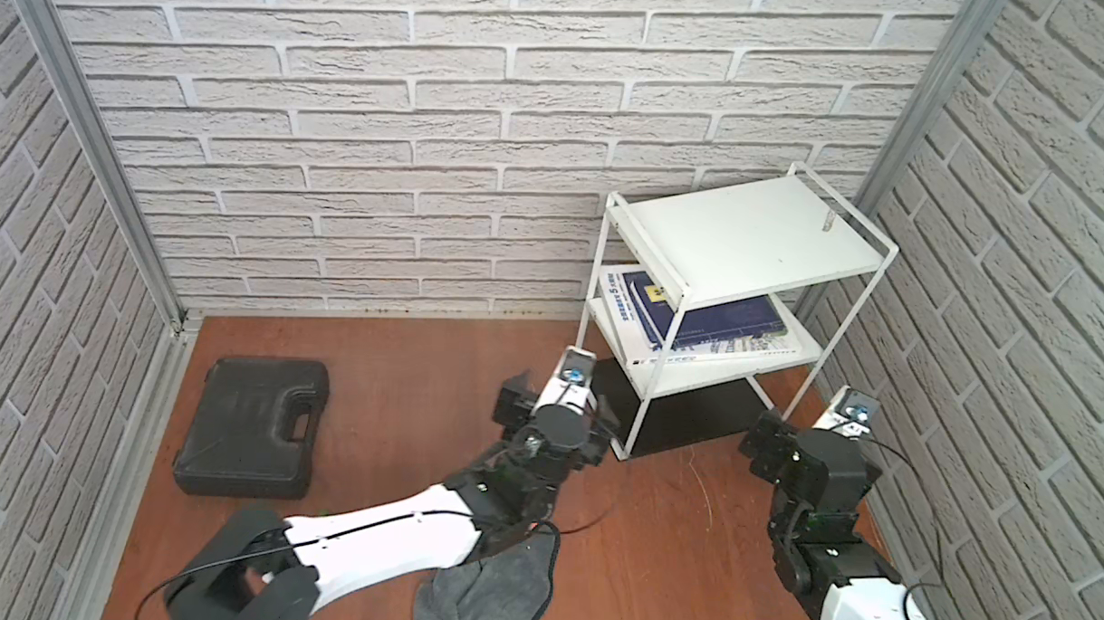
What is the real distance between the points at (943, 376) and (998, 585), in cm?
27.4
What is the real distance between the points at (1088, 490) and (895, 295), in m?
0.396
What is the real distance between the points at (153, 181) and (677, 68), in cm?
81.1
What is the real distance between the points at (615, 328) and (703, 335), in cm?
12.2
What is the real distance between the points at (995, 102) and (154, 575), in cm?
126.2
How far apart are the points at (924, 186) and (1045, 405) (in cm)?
36.7
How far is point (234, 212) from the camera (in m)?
1.096
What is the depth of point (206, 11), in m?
0.854
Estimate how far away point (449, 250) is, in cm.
114.8
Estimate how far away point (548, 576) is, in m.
0.911
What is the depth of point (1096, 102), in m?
0.685
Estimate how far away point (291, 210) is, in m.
1.095
